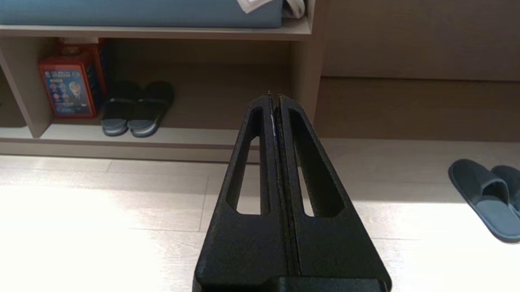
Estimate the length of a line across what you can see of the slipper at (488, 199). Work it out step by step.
Actual size: about 10.7 cm
Endpoints: (475, 210), (507, 185)
Size in the image = sqrt((507 - 475)^2 + (210 - 185)^2) = 41 px
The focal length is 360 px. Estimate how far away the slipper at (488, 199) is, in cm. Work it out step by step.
Depth = focal length * actual size / size in the image = 360 * 10.7 / 41 = 94.0 cm
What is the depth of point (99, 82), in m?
1.199
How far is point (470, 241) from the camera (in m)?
0.904
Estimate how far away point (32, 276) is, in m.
0.828
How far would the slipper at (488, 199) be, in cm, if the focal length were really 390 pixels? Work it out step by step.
Depth = focal length * actual size / size in the image = 390 * 10.7 / 41 = 101.8 cm
